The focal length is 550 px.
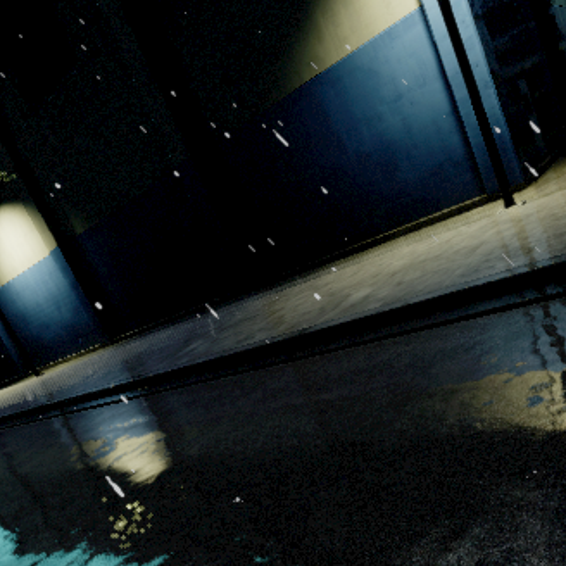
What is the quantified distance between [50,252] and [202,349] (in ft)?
60.3

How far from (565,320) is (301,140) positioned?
14.2m

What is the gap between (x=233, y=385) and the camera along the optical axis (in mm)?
8590

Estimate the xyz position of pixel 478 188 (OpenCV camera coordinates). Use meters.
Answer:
(5.44, -2.48, 15.98)

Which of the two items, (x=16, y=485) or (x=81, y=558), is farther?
(x=16, y=485)

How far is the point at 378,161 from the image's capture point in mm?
17341

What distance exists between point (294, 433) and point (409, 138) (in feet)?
42.4

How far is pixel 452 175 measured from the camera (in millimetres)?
16254

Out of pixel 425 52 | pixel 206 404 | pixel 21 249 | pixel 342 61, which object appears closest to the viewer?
pixel 206 404

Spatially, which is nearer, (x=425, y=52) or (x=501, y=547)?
(x=501, y=547)

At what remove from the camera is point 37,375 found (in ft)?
92.3

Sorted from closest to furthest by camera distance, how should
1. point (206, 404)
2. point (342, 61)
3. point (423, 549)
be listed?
1. point (423, 549)
2. point (206, 404)
3. point (342, 61)

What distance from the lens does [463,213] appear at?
1590cm

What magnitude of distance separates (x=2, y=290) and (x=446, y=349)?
31595 millimetres

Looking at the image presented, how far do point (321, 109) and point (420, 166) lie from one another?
11.6ft

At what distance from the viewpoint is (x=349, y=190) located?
1816 cm

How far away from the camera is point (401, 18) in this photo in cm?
1582

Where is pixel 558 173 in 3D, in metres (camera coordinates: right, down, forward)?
(7.13, -2.71, 14.94)

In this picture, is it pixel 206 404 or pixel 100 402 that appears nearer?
pixel 206 404

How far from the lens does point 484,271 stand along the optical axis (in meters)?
7.47

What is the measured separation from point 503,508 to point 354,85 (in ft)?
51.3

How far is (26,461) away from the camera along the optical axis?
9.92m

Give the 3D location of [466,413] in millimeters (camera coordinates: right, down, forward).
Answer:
(1476, 1060, 4315)
